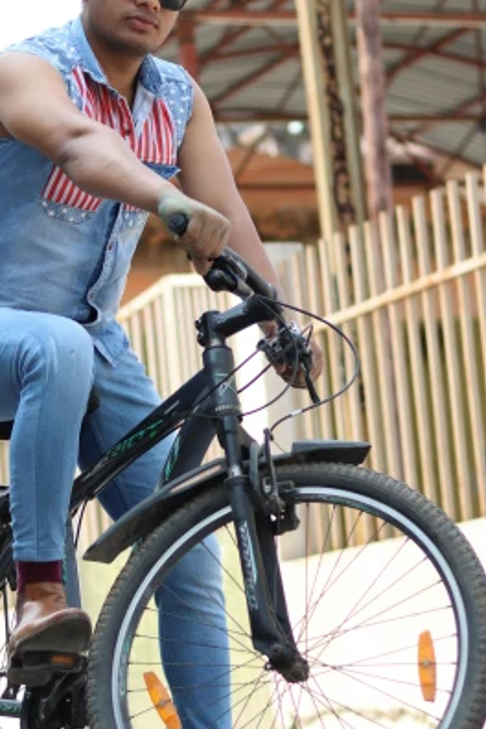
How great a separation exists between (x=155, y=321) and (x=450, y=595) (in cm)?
692

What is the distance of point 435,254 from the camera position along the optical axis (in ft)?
26.5

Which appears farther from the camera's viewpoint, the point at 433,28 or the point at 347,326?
the point at 433,28

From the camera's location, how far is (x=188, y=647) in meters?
3.84

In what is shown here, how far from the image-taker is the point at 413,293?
8157 millimetres

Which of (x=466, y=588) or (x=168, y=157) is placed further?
(x=168, y=157)

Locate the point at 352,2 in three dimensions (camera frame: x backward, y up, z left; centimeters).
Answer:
(-1757, 312, -95)

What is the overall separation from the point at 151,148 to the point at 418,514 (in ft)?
3.43

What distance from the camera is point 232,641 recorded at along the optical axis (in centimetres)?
405

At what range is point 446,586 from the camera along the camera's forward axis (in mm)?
3305

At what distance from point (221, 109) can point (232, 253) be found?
17187mm

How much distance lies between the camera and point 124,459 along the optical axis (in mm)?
3851

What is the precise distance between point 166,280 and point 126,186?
6.60 metres

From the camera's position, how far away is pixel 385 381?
8.52 m

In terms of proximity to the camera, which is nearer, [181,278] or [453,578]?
[453,578]

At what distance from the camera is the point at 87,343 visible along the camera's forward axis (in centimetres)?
367

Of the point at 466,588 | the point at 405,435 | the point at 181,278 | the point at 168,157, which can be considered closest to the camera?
the point at 466,588

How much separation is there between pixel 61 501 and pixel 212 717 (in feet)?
1.75

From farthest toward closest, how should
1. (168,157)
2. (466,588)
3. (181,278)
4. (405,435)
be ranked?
(181,278)
(405,435)
(168,157)
(466,588)

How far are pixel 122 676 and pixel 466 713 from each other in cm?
60

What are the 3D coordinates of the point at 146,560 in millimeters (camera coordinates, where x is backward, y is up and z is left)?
(-3470, -335, 165)

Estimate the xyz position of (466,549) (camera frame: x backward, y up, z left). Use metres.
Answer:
(-3.29, -0.30, -0.36)

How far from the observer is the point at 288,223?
22.7 m
